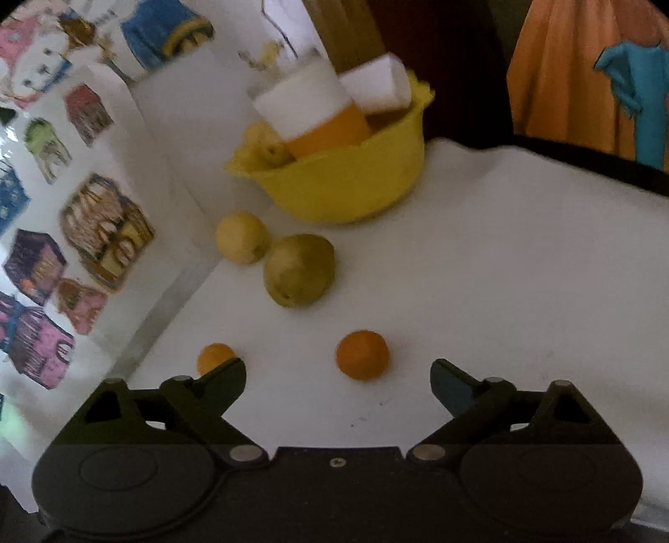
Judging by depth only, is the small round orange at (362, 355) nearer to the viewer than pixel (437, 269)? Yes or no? yes
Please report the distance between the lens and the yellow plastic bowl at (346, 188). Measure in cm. 25.1
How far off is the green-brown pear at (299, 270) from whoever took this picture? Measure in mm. 232
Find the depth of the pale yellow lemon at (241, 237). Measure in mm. 303
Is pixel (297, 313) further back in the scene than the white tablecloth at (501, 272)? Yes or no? yes
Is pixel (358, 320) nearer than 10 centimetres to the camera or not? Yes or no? no
